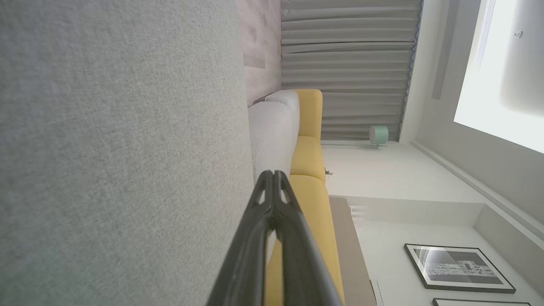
lens-to-surface at (473, 128) distance: 2.23 meters
the surface at (369, 202) vs the surface at (276, 132) closest: The surface at (276, 132)
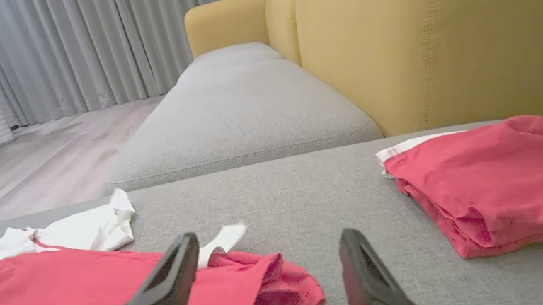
lens-to-surface at (280, 73) distance: 1.16 meters
the surface at (213, 96) vs the surface at (141, 186) closest: The surface at (141, 186)
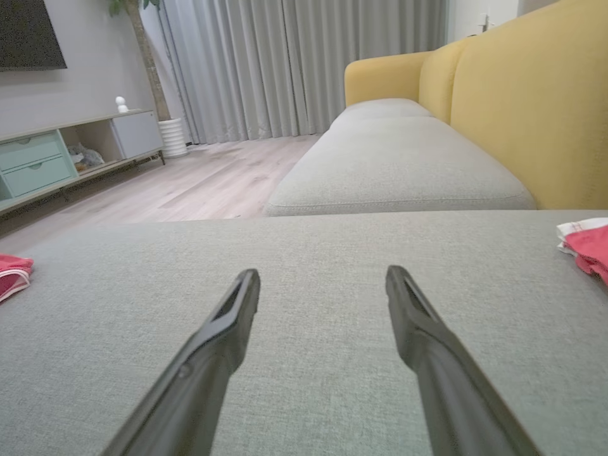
lens-to-surface at (76, 352) distance: 0.26 meters
the surface at (26, 387) vs the surface at (125, 47) closest: The surface at (26, 387)
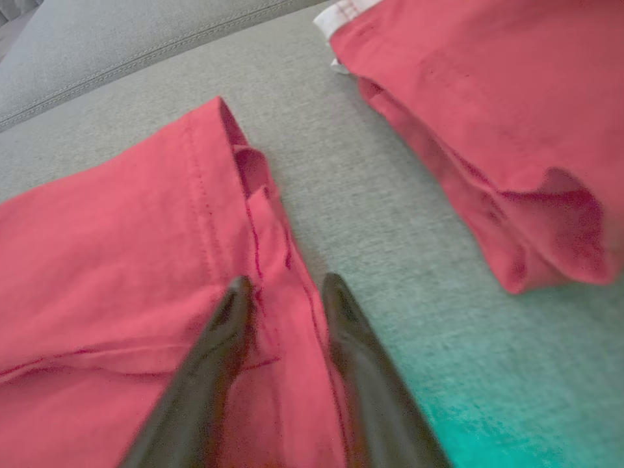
lens-to-surface at (324, 200) distance: 0.12 meters
the surface at (559, 350) vs the surface at (216, 62) closest: The surface at (559, 350)
